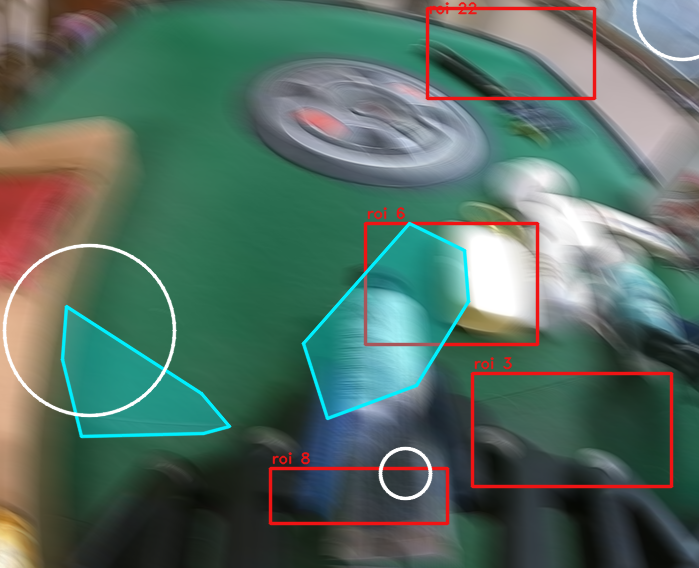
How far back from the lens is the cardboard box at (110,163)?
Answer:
about 0.164 metres
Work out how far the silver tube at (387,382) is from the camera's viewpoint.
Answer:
about 0.109 metres
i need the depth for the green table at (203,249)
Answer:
about 0.179 metres
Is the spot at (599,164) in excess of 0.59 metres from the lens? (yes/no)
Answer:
no
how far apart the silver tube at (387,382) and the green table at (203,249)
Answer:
about 0.125 metres
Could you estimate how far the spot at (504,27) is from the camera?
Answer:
about 1.400 metres
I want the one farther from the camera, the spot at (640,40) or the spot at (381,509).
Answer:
the spot at (640,40)
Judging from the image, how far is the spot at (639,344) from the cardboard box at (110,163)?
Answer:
about 0.338 metres
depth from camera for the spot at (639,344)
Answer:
about 0.163 metres
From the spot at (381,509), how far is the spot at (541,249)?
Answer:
about 0.165 metres
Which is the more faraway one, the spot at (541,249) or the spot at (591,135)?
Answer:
the spot at (591,135)
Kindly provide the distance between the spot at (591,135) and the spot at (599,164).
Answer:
about 0.094 metres
